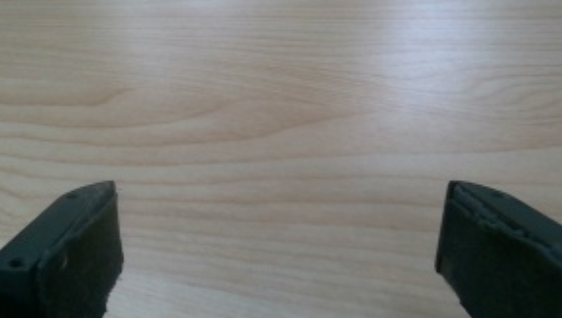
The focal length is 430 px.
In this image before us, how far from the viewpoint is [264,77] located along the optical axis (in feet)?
0.635

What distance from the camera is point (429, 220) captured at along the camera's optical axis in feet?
0.459

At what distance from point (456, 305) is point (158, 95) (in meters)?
0.144

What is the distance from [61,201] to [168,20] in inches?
6.87

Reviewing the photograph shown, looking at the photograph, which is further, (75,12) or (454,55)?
(75,12)

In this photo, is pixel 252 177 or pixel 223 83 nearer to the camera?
pixel 252 177

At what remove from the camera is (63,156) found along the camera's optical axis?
169mm

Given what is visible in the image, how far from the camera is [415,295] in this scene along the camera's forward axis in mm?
124

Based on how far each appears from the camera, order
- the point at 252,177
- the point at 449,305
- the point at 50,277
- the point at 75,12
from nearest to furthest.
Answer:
the point at 50,277 → the point at 449,305 → the point at 252,177 → the point at 75,12

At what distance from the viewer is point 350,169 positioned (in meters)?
0.156

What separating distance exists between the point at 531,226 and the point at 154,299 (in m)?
0.101

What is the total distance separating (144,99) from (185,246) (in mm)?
82

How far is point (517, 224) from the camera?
0.250ft

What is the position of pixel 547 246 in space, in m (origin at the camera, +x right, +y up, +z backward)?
(0.042, -0.014, -0.070)

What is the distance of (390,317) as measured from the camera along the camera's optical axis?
4.71 inches

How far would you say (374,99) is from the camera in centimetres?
18.0

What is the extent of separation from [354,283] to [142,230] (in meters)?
0.072

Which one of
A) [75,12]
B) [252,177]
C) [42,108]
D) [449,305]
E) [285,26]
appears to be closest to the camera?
[449,305]

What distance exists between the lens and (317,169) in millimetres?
156

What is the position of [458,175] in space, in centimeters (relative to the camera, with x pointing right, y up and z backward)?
(6.0, -0.6, -15.2)

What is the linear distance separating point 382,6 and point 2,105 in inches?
7.59

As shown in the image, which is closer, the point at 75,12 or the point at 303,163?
the point at 303,163

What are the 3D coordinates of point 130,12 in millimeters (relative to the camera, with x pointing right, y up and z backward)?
(-87, 84, -243)
